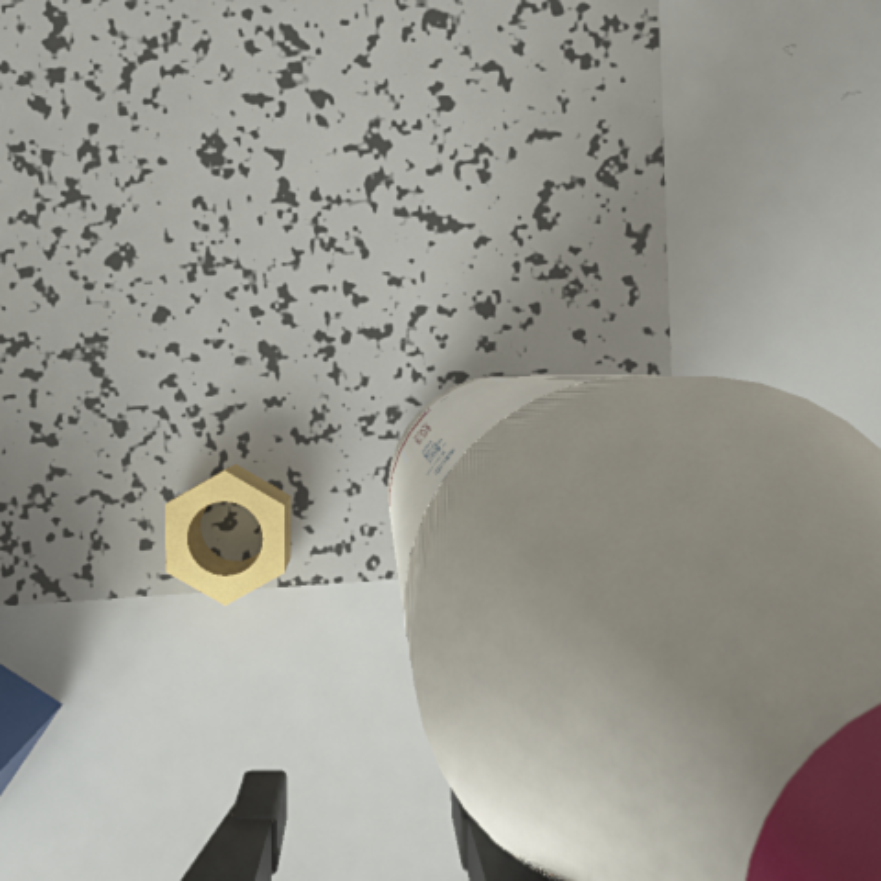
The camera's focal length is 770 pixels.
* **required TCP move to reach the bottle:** right by 25 millimetres, up by 48 millimetres, back by 66 millimetres
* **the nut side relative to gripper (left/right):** left
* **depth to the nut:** 214 millimetres
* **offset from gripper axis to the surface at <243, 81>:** left by 35 millimetres, up by 155 millimetres
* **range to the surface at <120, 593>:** 227 millimetres
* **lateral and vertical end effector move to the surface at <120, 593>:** left by 73 millimetres, up by 9 millimetres
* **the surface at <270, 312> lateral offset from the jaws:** left by 28 millimetres
